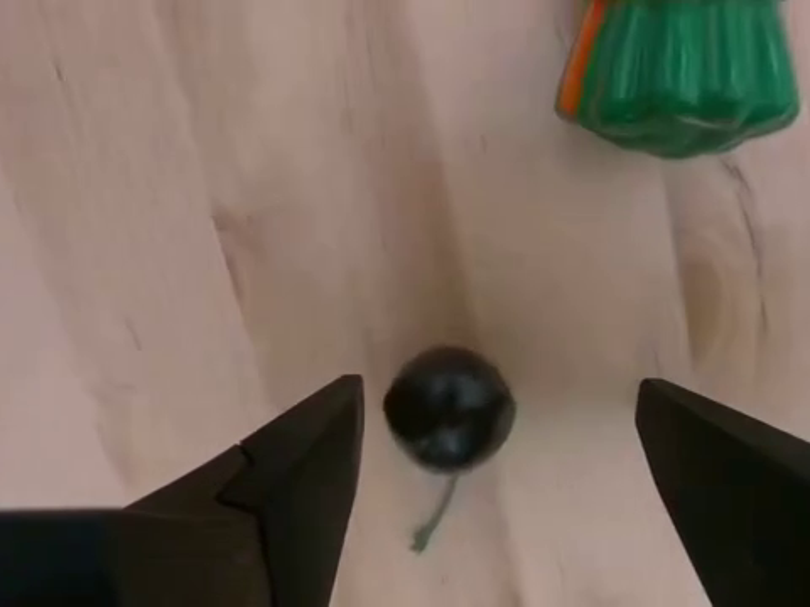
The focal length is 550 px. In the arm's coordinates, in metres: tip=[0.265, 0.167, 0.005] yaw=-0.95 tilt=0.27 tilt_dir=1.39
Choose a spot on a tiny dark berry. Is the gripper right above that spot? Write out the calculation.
Tiny dark berry: pixel (449, 407)
Where the gripper would land: (493, 399)
Gap right in the picture ~ -0.008 m
Gap up in the picture ~ 0.001 m
Picture right, in the arm's axes = (cos(yaw), sin(yaw)) = (cos(-0.95), sin(-0.95)) = (0.582, -0.813)
Picture up, in the arm's axes = (-sin(yaw), cos(yaw)) = (0.813, 0.582)
Move = gap right * picture right + gap up * picture up = -0.008 * (0.582, -0.813) + 0.001 * (0.813, 0.582) = (-0.004, 0.007) m
Target = tip + move = (0.265, 0.167) + (-0.004, 0.007) = (0.261, 0.174) m
Distance to move = sqrt((-0.004)**2 + 0.007**2) = 0.008 m
Lined up (within 0.02 m)? 0.008 < 0.02, so yes
